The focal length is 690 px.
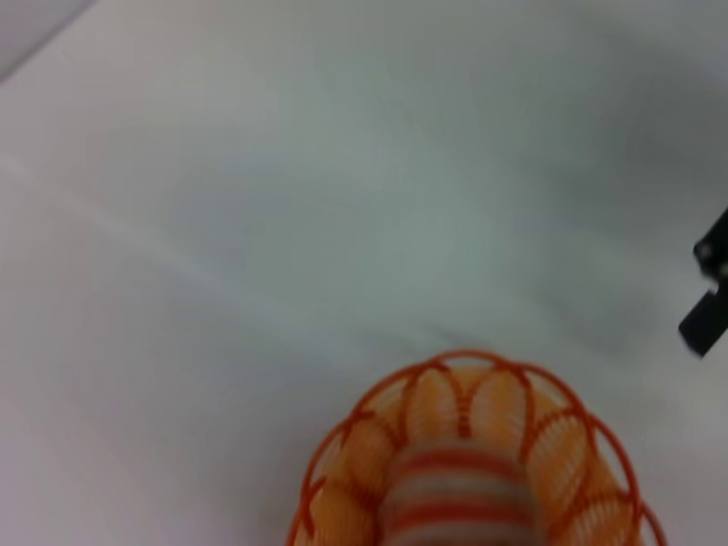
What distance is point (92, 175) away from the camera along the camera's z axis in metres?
0.373

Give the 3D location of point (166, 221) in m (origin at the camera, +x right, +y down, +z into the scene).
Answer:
(-0.099, -0.029, 0.364)

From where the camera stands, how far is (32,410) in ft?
0.984

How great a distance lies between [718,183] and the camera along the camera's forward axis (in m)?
0.439

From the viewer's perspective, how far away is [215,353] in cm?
32.7

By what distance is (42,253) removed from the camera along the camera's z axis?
343 millimetres

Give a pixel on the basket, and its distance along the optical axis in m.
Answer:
[377, 414], 0.317 m

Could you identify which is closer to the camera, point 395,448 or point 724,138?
point 395,448

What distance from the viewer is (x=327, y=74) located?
1.453 feet

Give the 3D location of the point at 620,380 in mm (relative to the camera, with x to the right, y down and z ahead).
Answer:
(132, 52, 349)

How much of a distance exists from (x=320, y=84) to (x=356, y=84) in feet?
0.077

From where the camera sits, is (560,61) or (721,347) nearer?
(721,347)

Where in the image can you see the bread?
(455,499)

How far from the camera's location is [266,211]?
1.237 ft

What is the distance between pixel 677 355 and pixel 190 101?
0.306 meters

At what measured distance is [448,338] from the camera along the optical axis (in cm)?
35.0

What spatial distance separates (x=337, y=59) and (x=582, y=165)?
0.557 ft

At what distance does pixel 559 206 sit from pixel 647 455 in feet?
0.493
